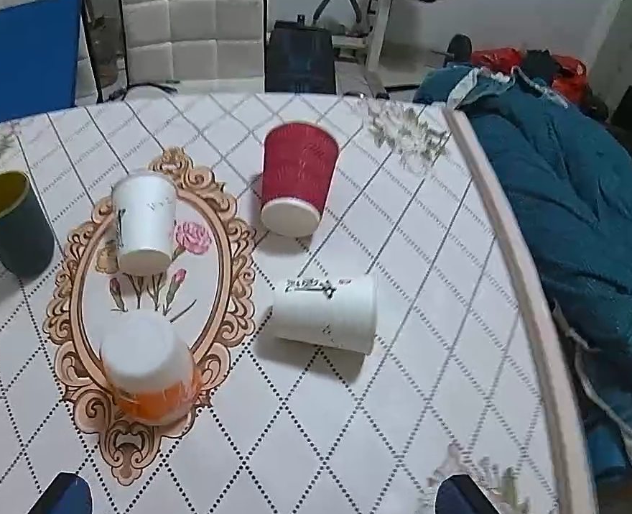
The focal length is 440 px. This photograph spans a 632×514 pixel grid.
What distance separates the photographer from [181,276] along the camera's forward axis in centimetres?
44.2

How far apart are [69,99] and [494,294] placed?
3.490ft

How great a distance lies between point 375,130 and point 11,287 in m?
0.528

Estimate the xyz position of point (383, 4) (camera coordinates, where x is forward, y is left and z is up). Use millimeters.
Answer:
(1923, -358, 1259)

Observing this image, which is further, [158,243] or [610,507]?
[610,507]

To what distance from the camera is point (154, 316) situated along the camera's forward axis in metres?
0.310

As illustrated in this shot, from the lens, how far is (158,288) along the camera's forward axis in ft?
1.408

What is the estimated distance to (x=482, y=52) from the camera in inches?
84.68

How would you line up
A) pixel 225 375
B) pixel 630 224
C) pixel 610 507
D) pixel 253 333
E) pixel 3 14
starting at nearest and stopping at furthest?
pixel 225 375 → pixel 253 333 → pixel 3 14 → pixel 610 507 → pixel 630 224

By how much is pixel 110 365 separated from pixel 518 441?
14.99 inches

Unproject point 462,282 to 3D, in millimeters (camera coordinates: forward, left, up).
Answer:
(491, -168, -24)

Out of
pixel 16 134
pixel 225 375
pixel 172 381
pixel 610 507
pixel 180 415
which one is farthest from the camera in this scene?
pixel 610 507

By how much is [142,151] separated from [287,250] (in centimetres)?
25.5

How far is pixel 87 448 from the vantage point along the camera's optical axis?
32.1 cm

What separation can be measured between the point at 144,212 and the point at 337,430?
0.275 metres

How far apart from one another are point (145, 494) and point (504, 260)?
47.7 cm

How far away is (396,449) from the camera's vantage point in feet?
1.192

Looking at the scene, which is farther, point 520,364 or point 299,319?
point 520,364

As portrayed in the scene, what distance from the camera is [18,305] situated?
39.6cm

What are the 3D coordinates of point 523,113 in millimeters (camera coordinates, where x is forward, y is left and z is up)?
(1484, -776, 568)

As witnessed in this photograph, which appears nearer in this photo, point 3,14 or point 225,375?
point 225,375

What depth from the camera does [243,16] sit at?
112.2cm

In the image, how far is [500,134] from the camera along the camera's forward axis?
4.822ft
